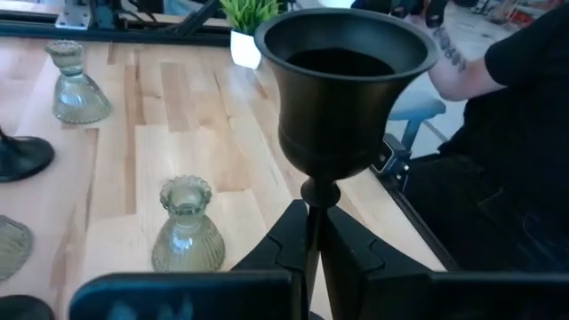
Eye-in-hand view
> Pick the farther one: point <297, 158> or point <44, 17>. Use a full sentence.
Depth comparison of point <297, 158> and point <44, 17>: the farther is point <44, 17>.
> ok so point <388, 237> and point <204, 221>, which one is further away from the camera in this shot
Use a full sentence.
Given point <388, 237> and point <204, 221>, the farther one from the lens is point <388, 237>.
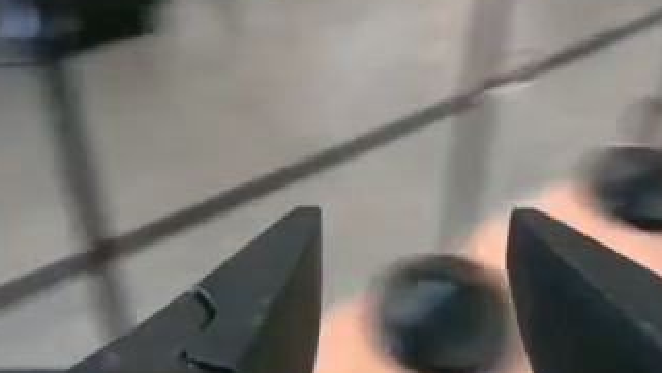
> Pick the farther one: point <209, 154> or point <555, 247>. Use a full sentence.
Depth comparison of point <209, 154> and point <555, 247>: the farther is point <209, 154>.
> ok so point <638, 287> and point <79, 59>, which one is further away from the camera in this shot
Use a full sentence.
Given point <638, 287> and point <79, 59>, the farther one from the lens is point <79, 59>.
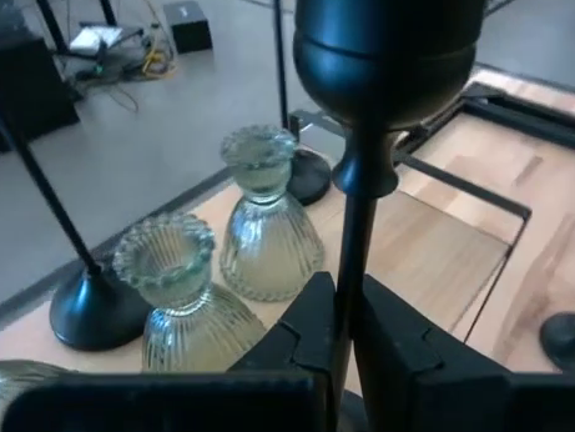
> Pick the farther one: point <448, 38> or point <131, 95>. Use a full sentence.
Depth comparison of point <448, 38> and point <131, 95>: the farther is point <131, 95>.
> ok so point <135, 131> and point <551, 191>, which one is further away from the camera in this shot
Use a full sentence.
Given point <135, 131> and point <551, 191>, the farther one from the lens is point <135, 131>.
